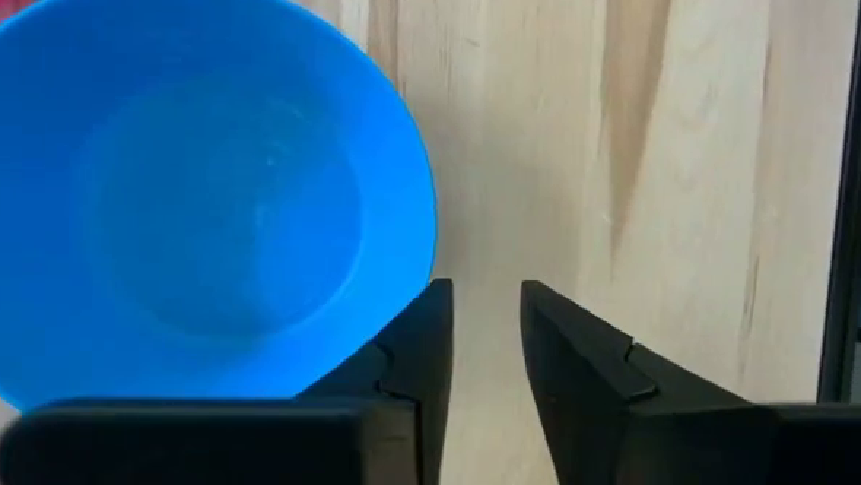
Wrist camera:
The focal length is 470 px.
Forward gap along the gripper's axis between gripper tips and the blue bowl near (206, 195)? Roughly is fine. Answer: 6 centimeters
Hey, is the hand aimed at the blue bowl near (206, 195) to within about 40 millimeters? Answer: no
